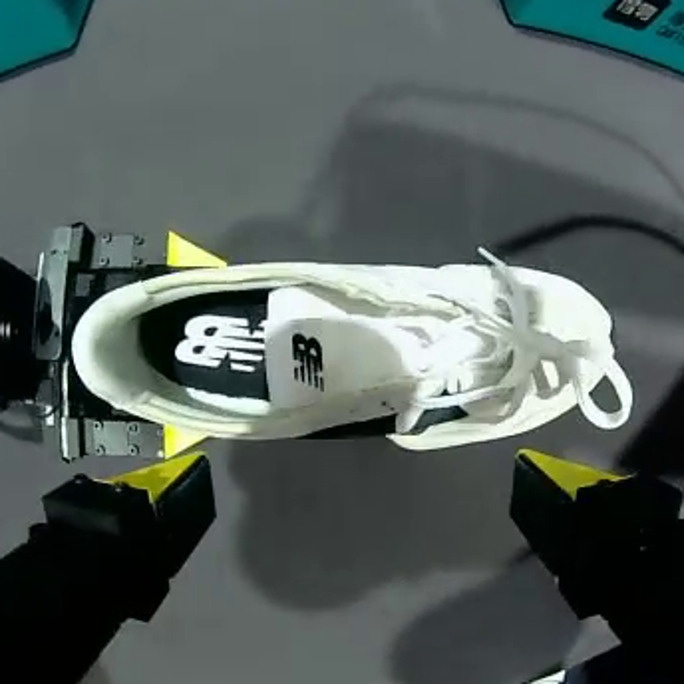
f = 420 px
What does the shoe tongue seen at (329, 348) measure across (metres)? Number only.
0.040

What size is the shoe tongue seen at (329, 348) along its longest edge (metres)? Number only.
0.067

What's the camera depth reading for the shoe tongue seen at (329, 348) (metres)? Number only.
0.168

